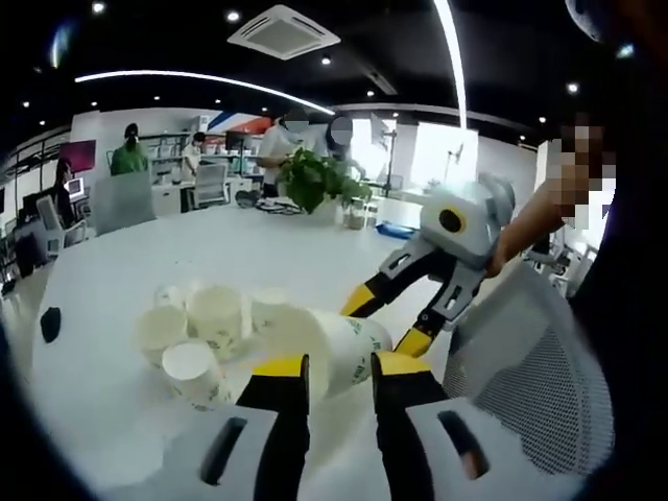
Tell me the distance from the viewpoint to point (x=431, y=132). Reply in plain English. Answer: It's about 4.817 meters away.
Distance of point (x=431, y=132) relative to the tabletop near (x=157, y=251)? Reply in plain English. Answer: About 6.068 meters, straight-line.
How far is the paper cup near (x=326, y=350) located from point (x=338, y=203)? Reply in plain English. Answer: 0.836 meters
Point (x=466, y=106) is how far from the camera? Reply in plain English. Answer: Point (x=466, y=106) sits about 3.327 meters away.
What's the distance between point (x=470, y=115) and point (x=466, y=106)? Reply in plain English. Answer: Looks like 0.343 meters.
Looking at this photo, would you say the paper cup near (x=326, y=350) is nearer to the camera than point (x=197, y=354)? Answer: yep
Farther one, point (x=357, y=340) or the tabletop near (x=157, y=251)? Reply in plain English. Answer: It would be the tabletop near (x=157, y=251).
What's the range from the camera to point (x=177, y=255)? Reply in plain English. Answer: Maybe 0.500 meters.
